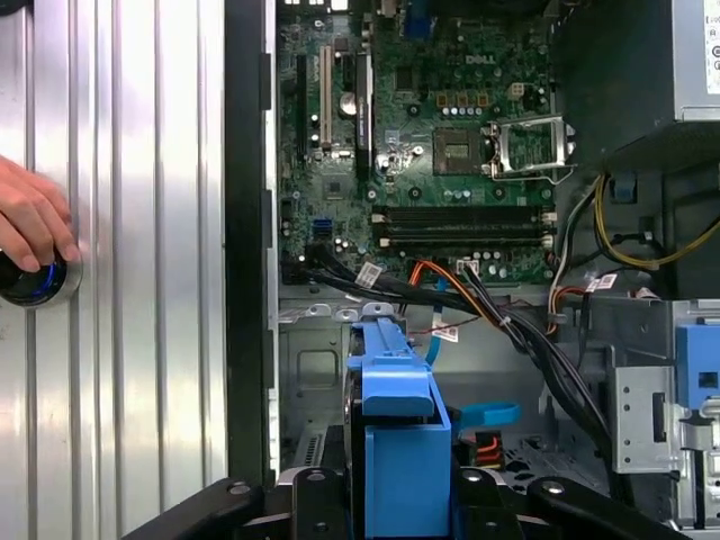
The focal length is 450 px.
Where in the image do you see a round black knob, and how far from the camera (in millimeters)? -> column 34, row 282, 377mm
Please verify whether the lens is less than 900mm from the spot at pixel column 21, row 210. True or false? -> True
